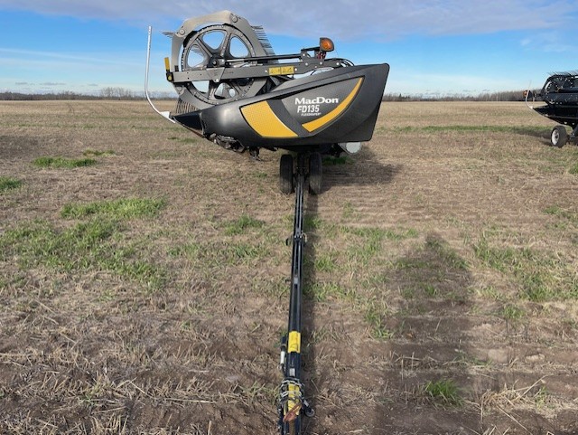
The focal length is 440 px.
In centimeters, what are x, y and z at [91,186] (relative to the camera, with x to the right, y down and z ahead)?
(-299, -47, 663)

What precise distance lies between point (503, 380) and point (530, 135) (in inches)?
578

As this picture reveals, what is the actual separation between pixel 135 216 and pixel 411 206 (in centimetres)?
343

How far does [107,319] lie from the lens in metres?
2.88

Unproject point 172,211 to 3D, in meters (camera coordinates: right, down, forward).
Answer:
(-1.42, -0.08, 5.37)

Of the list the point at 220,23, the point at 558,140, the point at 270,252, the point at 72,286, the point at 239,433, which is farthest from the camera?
the point at 558,140

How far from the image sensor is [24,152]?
9.82 m

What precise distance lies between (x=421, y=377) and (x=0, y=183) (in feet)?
21.1

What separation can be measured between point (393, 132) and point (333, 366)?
47.8ft

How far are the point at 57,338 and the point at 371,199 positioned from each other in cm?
439

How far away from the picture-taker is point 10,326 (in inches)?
109

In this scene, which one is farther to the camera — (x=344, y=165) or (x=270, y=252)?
(x=344, y=165)

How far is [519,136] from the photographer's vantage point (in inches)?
566

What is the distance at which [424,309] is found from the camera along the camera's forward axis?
3.06 metres

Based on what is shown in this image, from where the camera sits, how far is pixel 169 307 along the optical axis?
305 cm

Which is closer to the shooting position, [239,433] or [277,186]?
[239,433]

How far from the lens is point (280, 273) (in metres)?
3.63

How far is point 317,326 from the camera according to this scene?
2852mm

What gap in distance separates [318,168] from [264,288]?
296 centimetres

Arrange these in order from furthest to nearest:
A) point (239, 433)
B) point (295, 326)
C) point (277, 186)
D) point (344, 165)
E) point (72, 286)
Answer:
point (344, 165) → point (277, 186) → point (72, 286) → point (295, 326) → point (239, 433)

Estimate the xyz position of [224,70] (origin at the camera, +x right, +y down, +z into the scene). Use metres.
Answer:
(-0.79, -1.79, 5.36)

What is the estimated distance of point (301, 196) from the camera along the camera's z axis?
5000 mm

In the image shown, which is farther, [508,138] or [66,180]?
[508,138]
